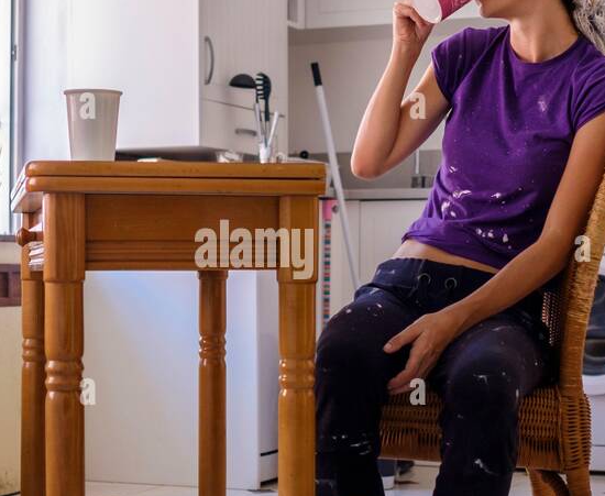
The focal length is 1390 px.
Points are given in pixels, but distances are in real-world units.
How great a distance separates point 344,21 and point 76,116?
3.16m

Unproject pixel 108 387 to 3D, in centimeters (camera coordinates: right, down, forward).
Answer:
(-63, 45, 448)

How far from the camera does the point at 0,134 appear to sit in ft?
14.9

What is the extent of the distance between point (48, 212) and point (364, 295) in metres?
0.57

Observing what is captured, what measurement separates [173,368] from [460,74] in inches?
88.8

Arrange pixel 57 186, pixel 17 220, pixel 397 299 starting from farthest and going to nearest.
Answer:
pixel 17 220 > pixel 397 299 > pixel 57 186

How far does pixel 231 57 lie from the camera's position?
14.9ft

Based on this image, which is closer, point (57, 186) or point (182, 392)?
point (57, 186)

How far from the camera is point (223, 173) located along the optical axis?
6.19 feet

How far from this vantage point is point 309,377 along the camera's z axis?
1.92 metres

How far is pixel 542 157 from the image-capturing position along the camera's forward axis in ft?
7.23

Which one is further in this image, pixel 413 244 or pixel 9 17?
pixel 9 17

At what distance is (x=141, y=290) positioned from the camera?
14.5 ft

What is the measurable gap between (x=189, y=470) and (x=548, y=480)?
222 centimetres

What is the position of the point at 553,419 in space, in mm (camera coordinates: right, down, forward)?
(384, 263, 2129)

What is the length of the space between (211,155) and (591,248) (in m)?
2.37

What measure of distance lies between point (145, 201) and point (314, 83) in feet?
11.0

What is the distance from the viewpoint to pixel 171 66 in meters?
4.36

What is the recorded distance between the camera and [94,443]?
4.53 metres

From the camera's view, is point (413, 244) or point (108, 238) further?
point (413, 244)

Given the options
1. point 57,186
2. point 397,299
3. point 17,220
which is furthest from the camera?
point 17,220

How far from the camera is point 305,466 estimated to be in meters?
1.91

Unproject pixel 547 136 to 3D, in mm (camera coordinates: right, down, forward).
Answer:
(384, -174, 2205)
